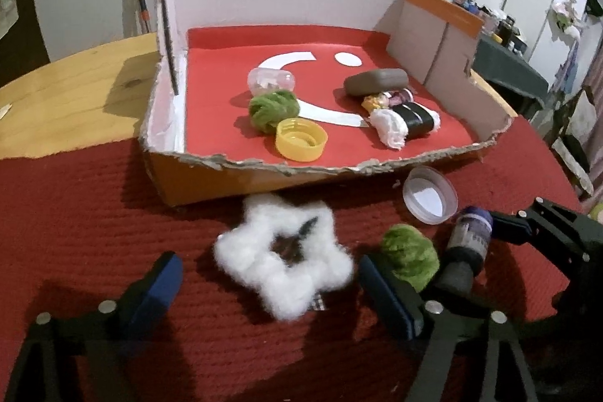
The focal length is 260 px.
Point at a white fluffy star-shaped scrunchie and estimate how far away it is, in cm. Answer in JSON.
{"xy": [282, 264], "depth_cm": 10.5}
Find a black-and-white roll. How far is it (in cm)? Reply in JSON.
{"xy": [415, 119], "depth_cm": 16.5}
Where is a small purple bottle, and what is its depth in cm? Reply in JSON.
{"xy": [468, 238], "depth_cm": 10.9}
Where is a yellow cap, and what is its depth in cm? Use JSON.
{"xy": [301, 141], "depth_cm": 15.8}
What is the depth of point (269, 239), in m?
0.116
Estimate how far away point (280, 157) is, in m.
0.155
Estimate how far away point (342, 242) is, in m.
0.131
